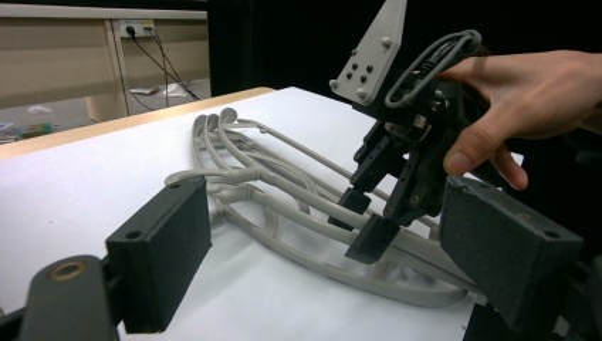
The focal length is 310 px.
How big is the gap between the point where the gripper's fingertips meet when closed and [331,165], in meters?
0.295

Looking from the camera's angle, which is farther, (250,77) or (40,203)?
(250,77)

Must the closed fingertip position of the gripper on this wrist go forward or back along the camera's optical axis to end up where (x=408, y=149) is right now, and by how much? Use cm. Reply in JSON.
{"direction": "forward", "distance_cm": 12.0}

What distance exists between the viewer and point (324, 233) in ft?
0.823

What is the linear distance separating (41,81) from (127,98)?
0.357 m

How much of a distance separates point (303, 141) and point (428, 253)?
0.982ft

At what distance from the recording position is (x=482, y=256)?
8.0 cm

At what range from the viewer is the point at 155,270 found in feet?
0.222

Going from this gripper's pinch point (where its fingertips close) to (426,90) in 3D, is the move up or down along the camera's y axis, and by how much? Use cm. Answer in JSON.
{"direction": "up", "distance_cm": 5.7}

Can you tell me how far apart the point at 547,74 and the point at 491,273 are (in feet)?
0.574

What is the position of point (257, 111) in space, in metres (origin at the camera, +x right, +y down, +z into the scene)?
(-0.083, -0.113, 0.589)

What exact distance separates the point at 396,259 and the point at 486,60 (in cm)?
15.7

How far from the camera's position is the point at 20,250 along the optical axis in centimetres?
25.8

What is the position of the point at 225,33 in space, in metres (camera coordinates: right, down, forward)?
(-0.361, -0.651, 1.455)

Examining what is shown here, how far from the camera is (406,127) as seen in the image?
0.207 metres

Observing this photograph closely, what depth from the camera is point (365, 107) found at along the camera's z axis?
19.9 cm

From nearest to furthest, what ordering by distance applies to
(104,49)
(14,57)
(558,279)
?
1. (558,279)
2. (14,57)
3. (104,49)

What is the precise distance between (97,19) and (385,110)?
169.8 centimetres

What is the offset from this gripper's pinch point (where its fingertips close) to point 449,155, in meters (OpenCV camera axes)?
(0.081, -0.017, 0.073)

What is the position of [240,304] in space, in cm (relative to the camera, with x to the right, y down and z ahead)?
(-4.6, 10.2, 23.5)

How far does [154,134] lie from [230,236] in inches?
10.20

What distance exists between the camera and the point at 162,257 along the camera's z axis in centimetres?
7.1

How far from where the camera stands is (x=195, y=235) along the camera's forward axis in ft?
0.288

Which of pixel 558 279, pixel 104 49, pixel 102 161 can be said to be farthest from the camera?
pixel 104 49

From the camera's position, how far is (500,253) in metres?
0.074

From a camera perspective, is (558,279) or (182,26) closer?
(558,279)

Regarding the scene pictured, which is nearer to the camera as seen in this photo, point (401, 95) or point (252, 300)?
point (401, 95)
